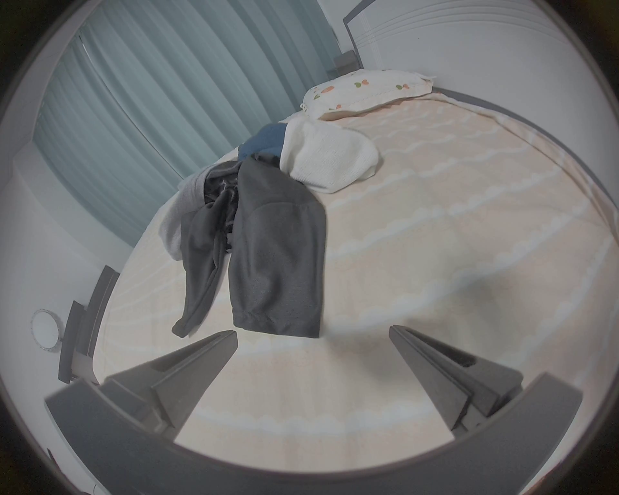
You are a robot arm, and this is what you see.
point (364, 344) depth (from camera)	12 cm.
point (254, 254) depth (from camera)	18 cm.
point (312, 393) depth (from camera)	11 cm.
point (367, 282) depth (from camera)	15 cm.
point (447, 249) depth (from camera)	13 cm.
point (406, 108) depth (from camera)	34 cm.
